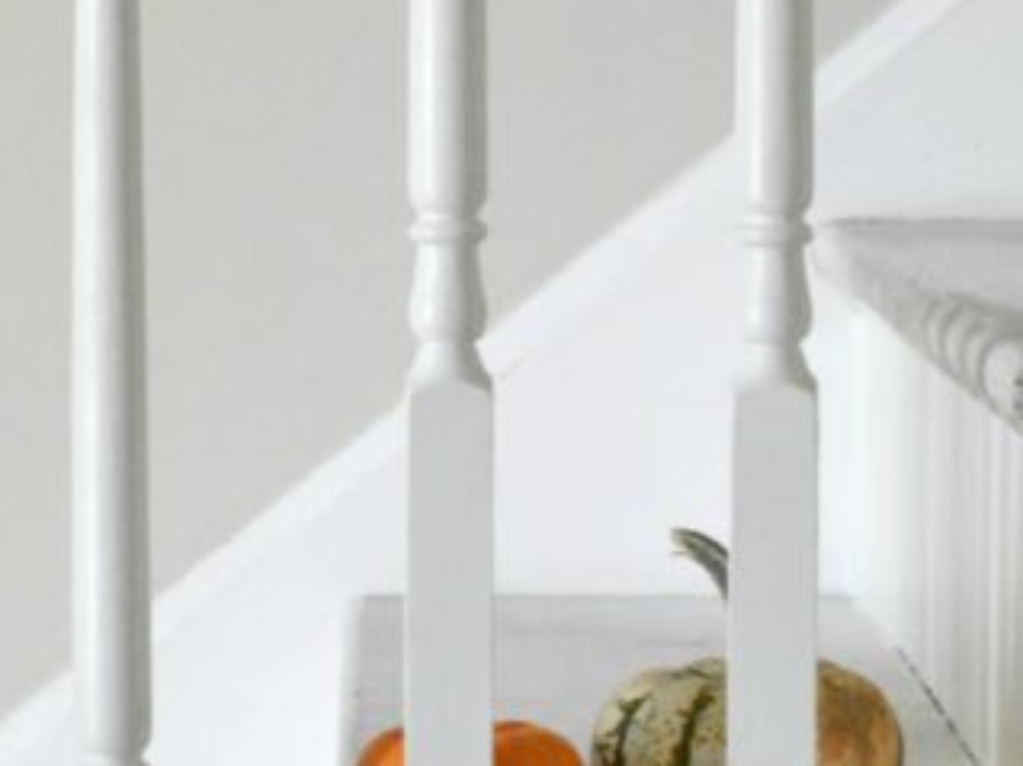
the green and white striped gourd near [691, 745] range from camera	191 cm
